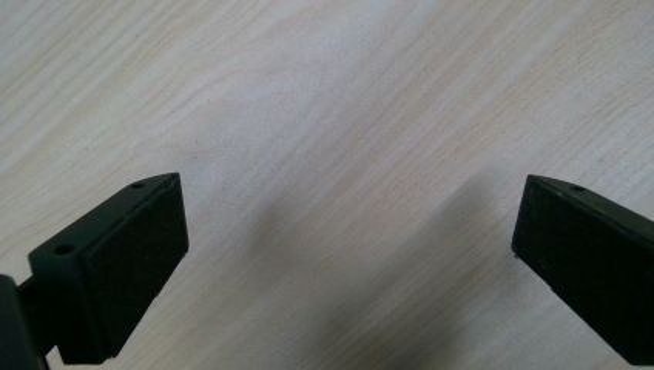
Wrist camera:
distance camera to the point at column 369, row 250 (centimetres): 11.4
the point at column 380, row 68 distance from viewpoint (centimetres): 11.7
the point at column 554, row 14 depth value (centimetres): 11.1
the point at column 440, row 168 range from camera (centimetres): 11.3
